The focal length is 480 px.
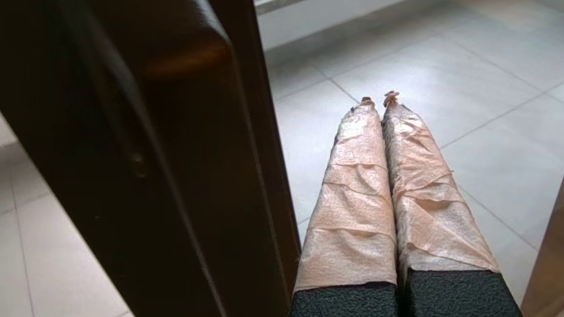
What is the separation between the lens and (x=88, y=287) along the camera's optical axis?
128.3 cm

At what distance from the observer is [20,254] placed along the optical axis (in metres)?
1.39

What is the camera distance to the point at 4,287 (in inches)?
51.91

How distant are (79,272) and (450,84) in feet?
4.42

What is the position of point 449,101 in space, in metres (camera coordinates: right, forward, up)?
(0.602, 1.667, 0.200)

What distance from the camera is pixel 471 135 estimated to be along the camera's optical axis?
153.3cm

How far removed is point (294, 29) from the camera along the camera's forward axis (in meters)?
1.80

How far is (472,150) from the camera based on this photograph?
148.0 cm

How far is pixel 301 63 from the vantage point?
183.7 centimetres

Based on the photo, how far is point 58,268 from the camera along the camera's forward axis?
1341 millimetres

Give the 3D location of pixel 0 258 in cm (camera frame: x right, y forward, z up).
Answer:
(-74.1, 138.3, -26.6)
